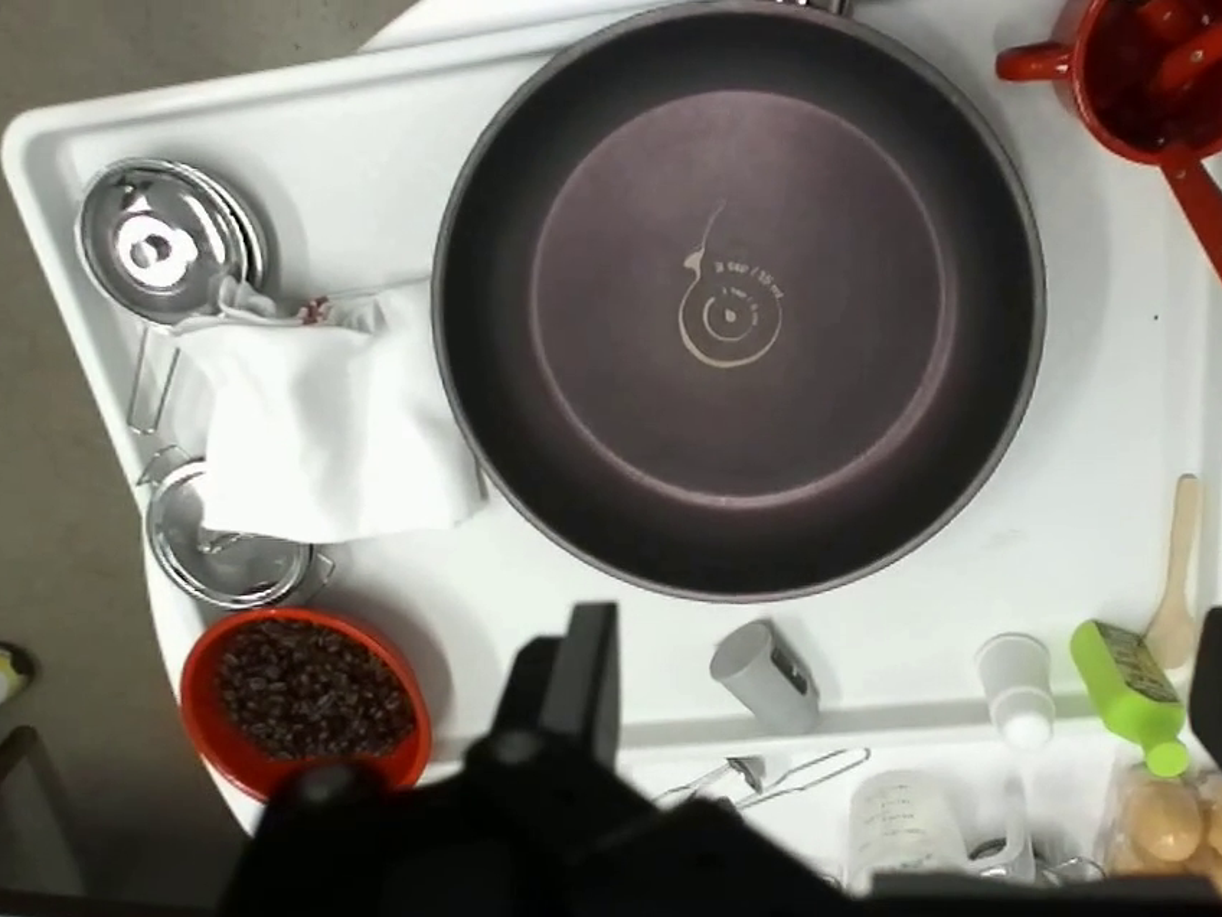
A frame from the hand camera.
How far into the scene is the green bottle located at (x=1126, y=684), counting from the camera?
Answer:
22.6 in.
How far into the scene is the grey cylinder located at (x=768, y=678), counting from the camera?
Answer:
25.3 in.
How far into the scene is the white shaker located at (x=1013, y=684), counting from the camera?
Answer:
24.4 in.
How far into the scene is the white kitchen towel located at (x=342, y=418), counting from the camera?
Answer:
23.5 in.
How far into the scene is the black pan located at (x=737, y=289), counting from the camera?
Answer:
23.0 in.
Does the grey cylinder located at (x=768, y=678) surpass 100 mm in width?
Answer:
No.
